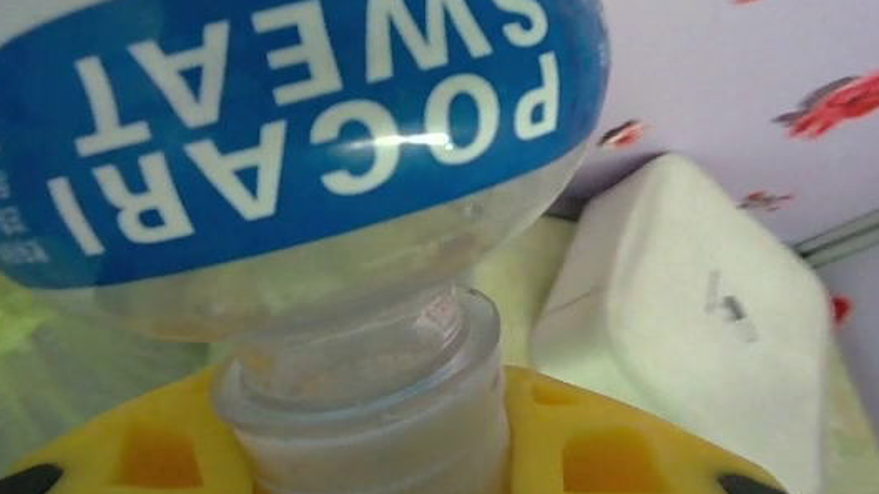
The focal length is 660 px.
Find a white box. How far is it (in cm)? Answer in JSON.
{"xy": [678, 325], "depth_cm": 51.3}
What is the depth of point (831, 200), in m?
0.746
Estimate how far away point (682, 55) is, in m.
0.507
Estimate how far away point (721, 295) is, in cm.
55.6
